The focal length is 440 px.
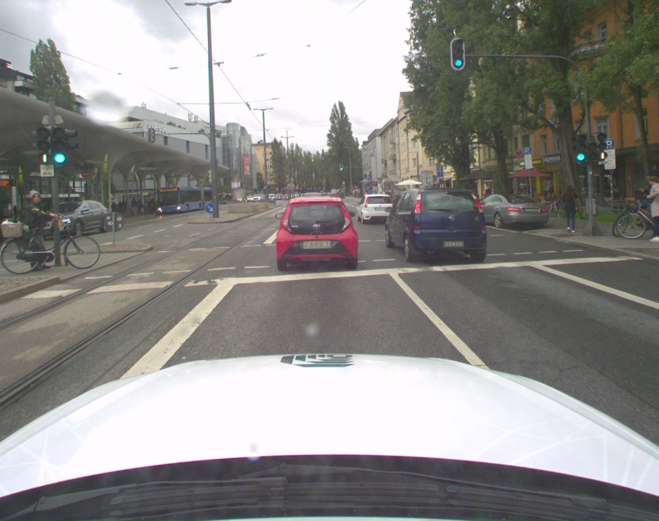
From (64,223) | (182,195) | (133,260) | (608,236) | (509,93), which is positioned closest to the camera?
(64,223)

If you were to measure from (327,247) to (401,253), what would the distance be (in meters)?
3.25

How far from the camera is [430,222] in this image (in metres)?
8.97

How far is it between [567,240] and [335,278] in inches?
340

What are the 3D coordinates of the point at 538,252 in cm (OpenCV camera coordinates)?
(499, -26, 1096)

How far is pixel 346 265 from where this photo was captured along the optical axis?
366 inches

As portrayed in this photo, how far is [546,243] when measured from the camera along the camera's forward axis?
12830 millimetres

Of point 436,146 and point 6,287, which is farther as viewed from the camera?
point 436,146

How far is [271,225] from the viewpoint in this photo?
21330mm

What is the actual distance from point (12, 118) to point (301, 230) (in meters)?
21.4

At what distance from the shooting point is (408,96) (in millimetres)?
38235

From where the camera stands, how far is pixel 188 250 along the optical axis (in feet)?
40.5

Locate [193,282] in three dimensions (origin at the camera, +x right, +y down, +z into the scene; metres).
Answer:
(-2.39, 0.35, 7.75)

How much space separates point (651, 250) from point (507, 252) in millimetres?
3359

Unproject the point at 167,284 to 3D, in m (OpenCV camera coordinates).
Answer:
(-2.82, 0.38, 7.64)

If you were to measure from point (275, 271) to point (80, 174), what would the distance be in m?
75.8

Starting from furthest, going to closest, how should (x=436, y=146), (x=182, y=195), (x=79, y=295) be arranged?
1. (x=182, y=195)
2. (x=436, y=146)
3. (x=79, y=295)

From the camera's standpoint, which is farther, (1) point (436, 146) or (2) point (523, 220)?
(1) point (436, 146)

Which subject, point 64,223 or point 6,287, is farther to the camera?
point 64,223

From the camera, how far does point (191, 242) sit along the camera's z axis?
14.4 m

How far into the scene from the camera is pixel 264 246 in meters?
12.7

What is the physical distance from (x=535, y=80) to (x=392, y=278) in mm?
17696

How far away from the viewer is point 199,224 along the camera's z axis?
24.4 meters
